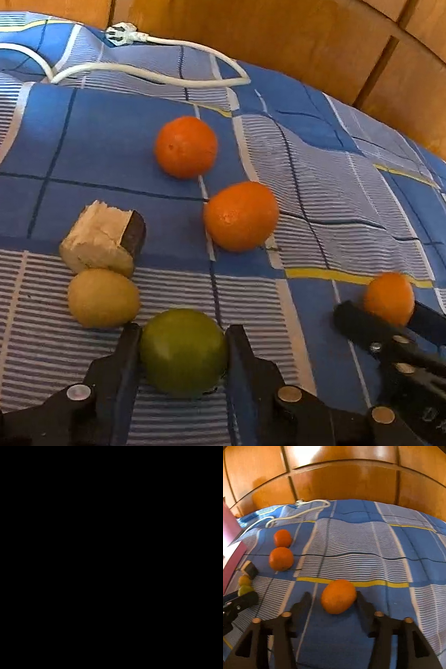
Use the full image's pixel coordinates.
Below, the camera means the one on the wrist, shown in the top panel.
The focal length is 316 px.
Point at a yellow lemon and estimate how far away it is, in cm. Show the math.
Pixel: (103, 298)
Edges: (67, 298), (140, 298)
Size in the image = 140 - 67 = 73 px
Real size ≈ 2.8 cm
Depth = focal length · real size / size in the image = 316 · 2.8 / 73 = 12.1 cm
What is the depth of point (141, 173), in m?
0.190
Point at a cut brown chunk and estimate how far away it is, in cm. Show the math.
Pixel: (104, 239)
Edges: (69, 231), (140, 251)
Size in the image = √((140 - 69)² + (251 - 231)²) = 74 px
Real size ≈ 3.1 cm
Depth = focal length · real size / size in the image = 316 · 3.1 / 74 = 13.2 cm
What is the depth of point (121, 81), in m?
0.244
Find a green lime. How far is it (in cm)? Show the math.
Pixel: (184, 358)
Edges: (140, 353), (227, 353)
Size in the image = 227 - 140 = 87 px
Real size ≈ 3.0 cm
Depth = focal length · real size / size in the image = 316 · 3.0 / 87 = 10.9 cm
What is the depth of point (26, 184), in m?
0.162
